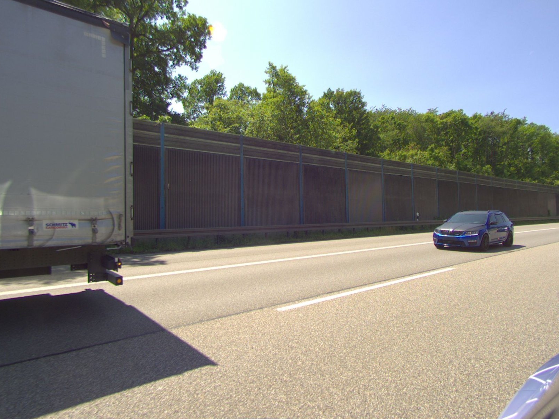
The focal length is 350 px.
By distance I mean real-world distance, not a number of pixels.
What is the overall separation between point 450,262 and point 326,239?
772 cm

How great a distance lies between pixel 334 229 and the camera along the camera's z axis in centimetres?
2012

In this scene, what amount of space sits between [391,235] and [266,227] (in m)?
8.29

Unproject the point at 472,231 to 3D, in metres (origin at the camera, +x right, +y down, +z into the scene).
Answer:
(7.00, 0.78, 13.01)

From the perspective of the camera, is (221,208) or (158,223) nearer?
(158,223)

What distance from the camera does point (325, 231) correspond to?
732 inches

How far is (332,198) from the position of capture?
21.0m

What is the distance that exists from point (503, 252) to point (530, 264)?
2.76 m

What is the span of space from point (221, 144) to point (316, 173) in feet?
21.0

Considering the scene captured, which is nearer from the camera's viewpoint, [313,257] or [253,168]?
[313,257]

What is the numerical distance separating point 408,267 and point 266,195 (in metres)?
9.69

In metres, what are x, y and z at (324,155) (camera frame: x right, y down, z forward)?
(2.64, -3.06, 20.72)

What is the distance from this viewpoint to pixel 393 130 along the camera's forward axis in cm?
7129

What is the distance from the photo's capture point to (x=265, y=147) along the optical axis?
1776 cm

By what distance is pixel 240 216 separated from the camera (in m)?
16.6

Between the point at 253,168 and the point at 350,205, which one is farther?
the point at 350,205

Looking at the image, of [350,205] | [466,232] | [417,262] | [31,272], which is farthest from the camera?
[350,205]

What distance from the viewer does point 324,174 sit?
2060 centimetres

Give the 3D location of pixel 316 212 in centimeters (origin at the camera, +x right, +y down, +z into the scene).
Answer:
(207, 19, 1995)

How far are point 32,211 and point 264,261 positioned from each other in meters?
6.61

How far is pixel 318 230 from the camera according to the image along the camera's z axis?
61.7 ft

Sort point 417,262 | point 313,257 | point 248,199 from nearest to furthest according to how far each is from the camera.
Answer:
point 417,262, point 313,257, point 248,199

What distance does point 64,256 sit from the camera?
15.3 feet
